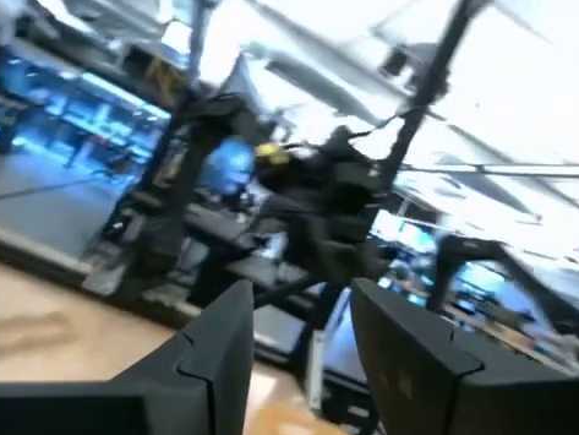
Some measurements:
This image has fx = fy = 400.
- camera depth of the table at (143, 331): 0.66 meters.
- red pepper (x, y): No red pepper in view.
